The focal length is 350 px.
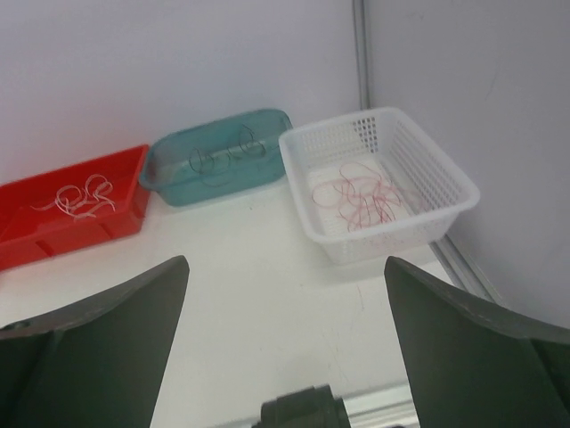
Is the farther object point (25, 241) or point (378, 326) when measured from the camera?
point (25, 241)

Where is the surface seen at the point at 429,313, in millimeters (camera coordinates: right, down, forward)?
(41, 28, 99)

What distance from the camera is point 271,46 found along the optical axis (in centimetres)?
83.5

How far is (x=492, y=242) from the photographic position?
1.711 feet

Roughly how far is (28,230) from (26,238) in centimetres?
19.8

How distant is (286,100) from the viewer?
928 mm

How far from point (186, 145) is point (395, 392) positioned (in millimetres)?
777

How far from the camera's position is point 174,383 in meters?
0.502

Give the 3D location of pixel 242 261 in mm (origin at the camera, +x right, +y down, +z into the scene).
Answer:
(-85, 87, 650)

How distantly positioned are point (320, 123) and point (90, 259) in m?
0.581

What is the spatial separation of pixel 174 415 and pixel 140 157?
68.3 centimetres

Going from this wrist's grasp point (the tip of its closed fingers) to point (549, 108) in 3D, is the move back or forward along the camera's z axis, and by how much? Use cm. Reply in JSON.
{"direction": "forward", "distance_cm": 20.9}

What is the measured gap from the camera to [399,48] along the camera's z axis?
0.679 metres

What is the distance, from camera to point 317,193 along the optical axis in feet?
2.430

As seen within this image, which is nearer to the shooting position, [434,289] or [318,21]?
[434,289]

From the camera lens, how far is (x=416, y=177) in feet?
2.213

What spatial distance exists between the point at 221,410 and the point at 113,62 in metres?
0.773

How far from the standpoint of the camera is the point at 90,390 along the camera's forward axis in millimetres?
75

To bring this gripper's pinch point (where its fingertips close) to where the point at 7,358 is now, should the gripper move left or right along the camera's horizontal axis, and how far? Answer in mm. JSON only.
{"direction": "left", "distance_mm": 42}

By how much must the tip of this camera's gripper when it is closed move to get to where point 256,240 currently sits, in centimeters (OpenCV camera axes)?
(-6.0, 3.1, 53.5)

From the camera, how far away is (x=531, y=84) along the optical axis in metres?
0.372

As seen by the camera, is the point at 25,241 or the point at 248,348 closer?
the point at 248,348

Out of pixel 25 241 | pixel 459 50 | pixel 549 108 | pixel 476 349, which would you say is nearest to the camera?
pixel 476 349

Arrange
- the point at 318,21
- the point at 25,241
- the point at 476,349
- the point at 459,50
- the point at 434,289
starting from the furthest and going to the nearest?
the point at 318,21 > the point at 25,241 > the point at 459,50 > the point at 434,289 > the point at 476,349

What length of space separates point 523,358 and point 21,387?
8.7 centimetres

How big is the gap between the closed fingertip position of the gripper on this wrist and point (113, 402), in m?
0.082

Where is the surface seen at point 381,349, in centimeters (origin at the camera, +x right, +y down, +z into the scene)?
(12.9, 18.5, 47.8)
